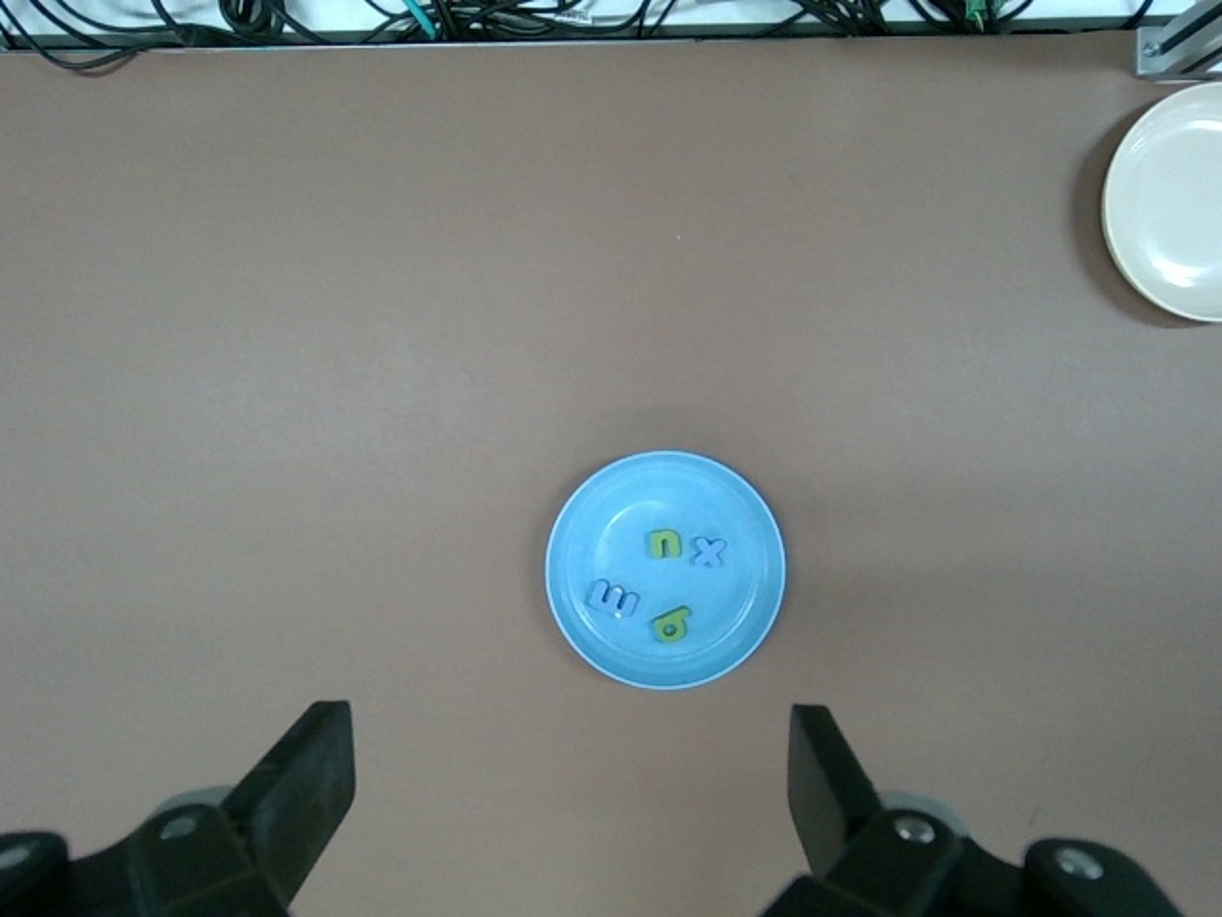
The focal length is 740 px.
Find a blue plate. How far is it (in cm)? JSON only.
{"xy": [631, 505], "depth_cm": 63.4}
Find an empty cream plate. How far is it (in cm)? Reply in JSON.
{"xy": [1146, 251], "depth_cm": 63.1}
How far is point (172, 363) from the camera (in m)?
0.628
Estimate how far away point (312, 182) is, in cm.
62.7
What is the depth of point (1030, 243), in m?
0.642
